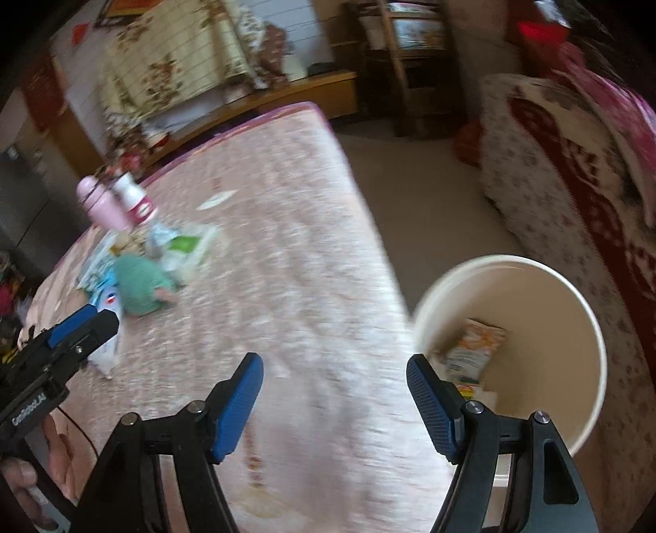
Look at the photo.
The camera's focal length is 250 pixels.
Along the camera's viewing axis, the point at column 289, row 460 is 13 centimetres out.
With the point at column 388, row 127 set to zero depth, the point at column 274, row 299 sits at -106 centimetres.
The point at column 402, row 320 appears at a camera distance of 17 centimetres.
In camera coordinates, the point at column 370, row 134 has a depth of 125 centimetres.
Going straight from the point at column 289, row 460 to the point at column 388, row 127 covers 161 centimetres.
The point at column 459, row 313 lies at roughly 33 centimetres from the camera.
